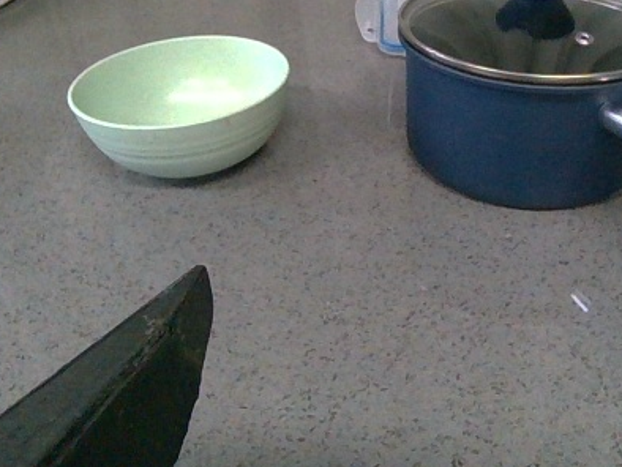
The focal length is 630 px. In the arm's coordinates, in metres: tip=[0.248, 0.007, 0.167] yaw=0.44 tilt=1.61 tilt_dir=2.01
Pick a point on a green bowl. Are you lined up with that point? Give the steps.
Green bowl: at (182, 101)
Going straight down, the gripper lands: below the image
Gap right in the image ≈ -0.172 m
Gap up in the image ≈ 0.333 m
Image right, in the arm's axes = (cos(yaw), sin(yaw)) = (cos(0.44), sin(0.44)) = (0.905, 0.426)
Image up, in the arm's axes = (-sin(yaw), cos(yaw)) = (-0.426, 0.905)
Move = gap right × image right + gap up × image up = -0.172 × (0.905, 0.426) + 0.333 × (-0.426, 0.905) = (-0.298, 0.228) m
Goal = tip + move = (0.248, 0.007) + (-0.298, 0.228) = (-0.050, 0.235) m
Distance to move = √((-0.298)² + 0.228²) = 0.375 m
Lined up (within 0.02 m)? 0.375 ≥ 0.02, so no
